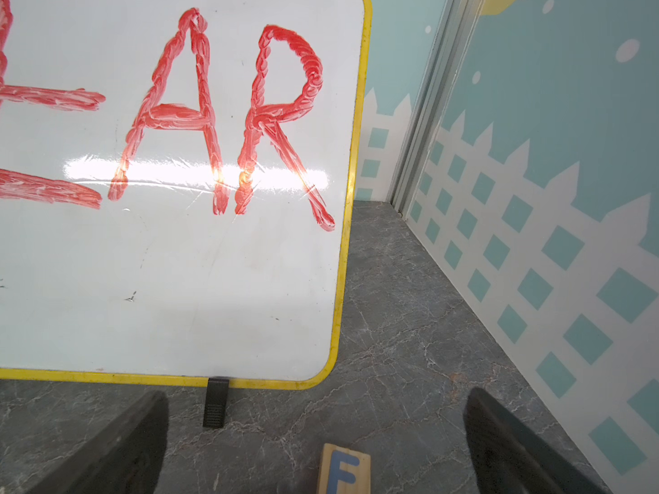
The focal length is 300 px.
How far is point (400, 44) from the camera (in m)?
0.435
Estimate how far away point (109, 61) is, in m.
0.192
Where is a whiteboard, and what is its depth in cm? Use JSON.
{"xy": [59, 272], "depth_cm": 18.5}
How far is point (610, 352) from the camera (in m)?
0.251
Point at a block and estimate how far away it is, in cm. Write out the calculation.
Pixel: (345, 466)
Edges: (318, 477), (370, 484)
Span in pixels = sqrt((370 - 318)^2 + (484 - 477)^2) = 52 px
Actual span: about 3.0 cm
Depth = focal length * actual span / span in pixels = 300 * 3.0 / 52 = 17.3 cm
